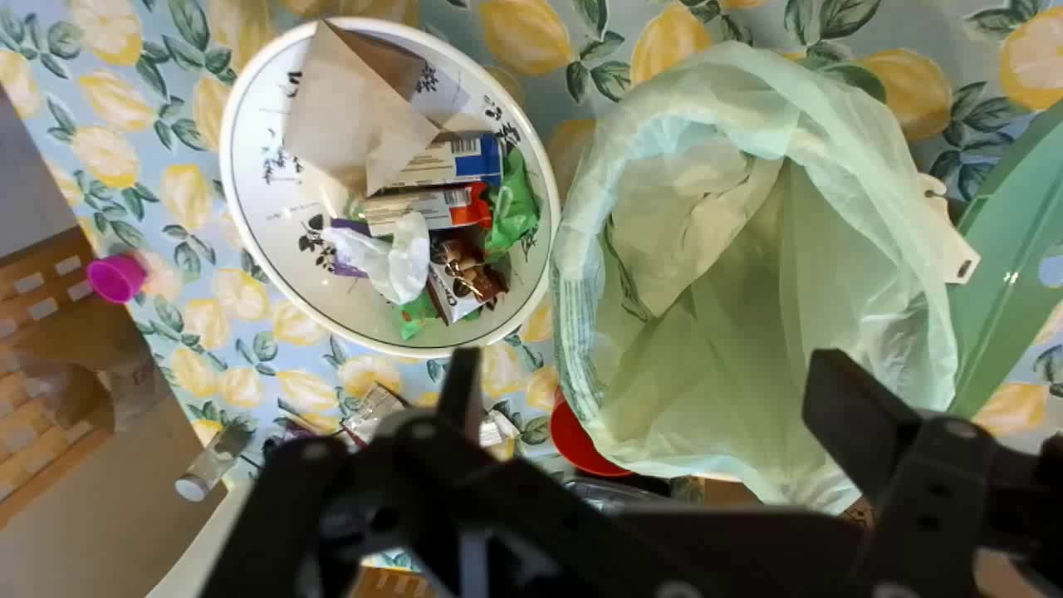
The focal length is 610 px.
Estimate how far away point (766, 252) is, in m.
0.529
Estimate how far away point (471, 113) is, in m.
0.546
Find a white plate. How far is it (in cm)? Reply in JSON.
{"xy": [278, 220], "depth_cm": 62.7}
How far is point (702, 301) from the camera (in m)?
0.524
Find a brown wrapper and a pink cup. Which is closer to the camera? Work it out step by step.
Brown wrapper: pixel (465, 278), depth ≈ 59.9 cm
Pink cup: pixel (115, 278), depth ≈ 74.3 cm
Compare the depths: 59.9 < 74.3
Closer to the camera: brown wrapper
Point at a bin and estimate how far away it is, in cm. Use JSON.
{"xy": [577, 331], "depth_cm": 41.1}
